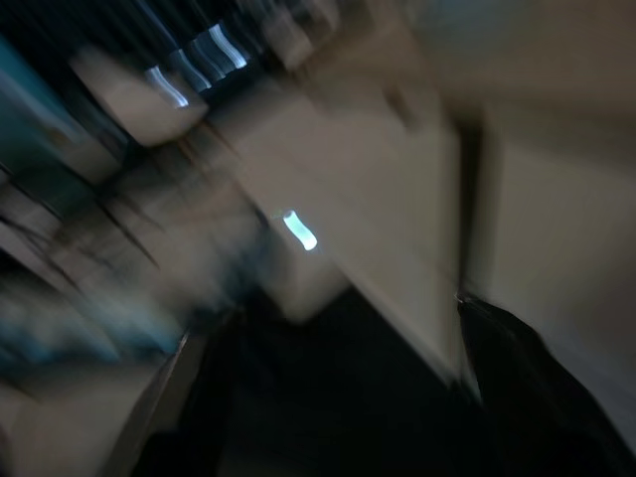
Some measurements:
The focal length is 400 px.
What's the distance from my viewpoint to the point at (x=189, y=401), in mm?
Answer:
73 mm
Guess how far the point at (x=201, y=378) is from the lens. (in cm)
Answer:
7.8 cm
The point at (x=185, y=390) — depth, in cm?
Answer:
7.3 cm
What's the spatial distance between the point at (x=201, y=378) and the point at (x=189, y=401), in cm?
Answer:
0.6 cm
